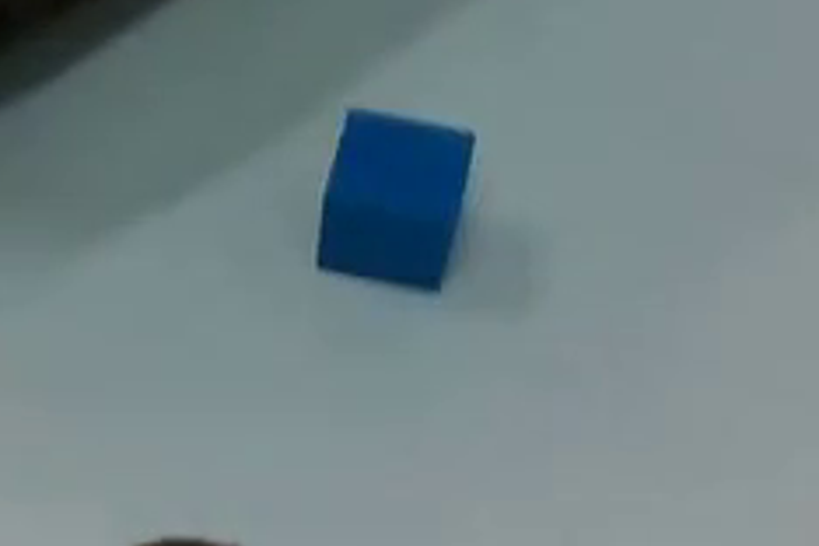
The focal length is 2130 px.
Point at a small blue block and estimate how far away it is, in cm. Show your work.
Location: (397, 194)
Edges: (378, 282), (410, 120)
Apparent span = √((410 − 378)² + (282 − 120)²) = 165 px
Physical span ≈ 3.7 cm
Distance from the camera = focal length × physical span / apparent span = 2130 × 3.7 / 165 = 47.8 cm
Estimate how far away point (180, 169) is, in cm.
50.4
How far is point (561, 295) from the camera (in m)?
0.478
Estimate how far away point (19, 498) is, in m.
0.443
